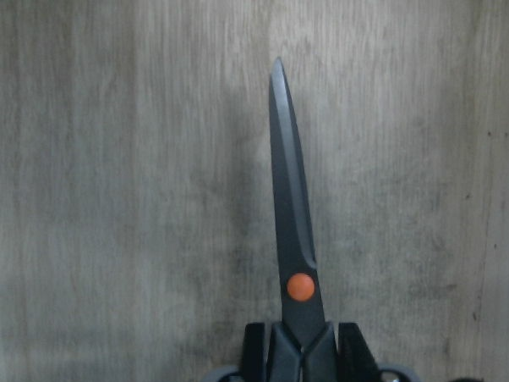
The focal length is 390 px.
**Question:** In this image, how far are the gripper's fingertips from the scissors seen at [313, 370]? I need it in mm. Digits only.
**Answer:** 24

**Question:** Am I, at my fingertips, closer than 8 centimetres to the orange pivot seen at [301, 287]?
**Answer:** yes

